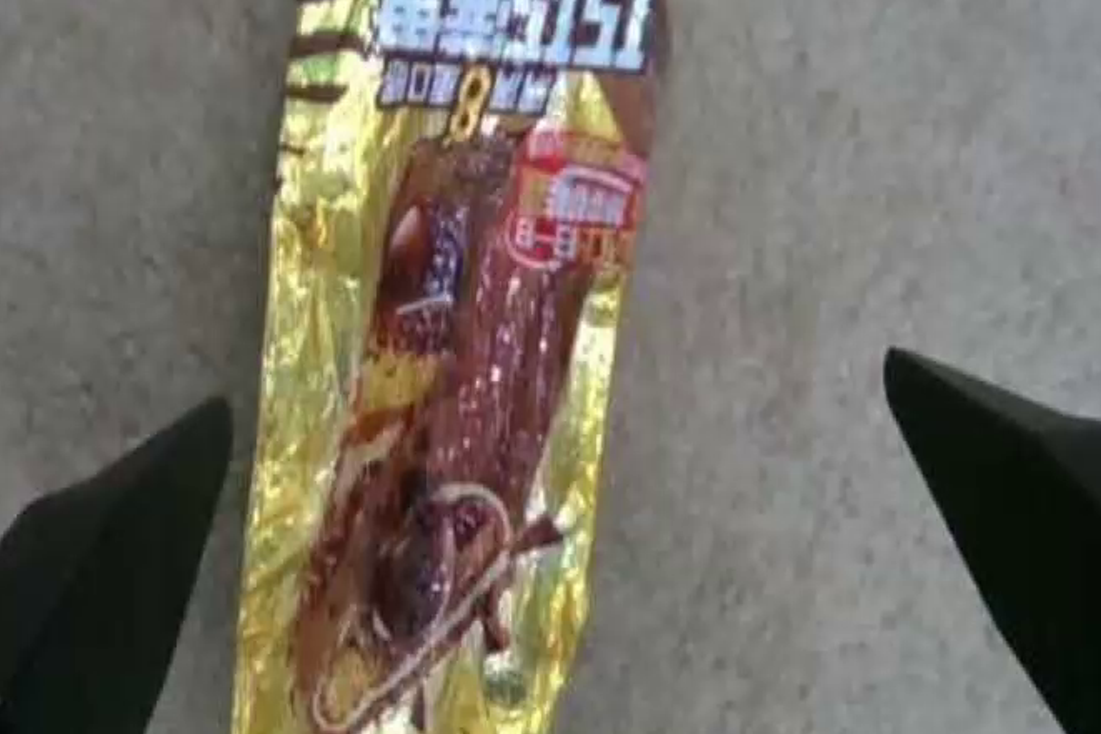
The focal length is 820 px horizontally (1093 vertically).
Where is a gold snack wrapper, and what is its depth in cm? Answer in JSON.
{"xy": [482, 29], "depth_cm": 14.0}
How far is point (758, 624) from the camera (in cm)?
17.5
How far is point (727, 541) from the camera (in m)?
0.172
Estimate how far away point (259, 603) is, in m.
0.132
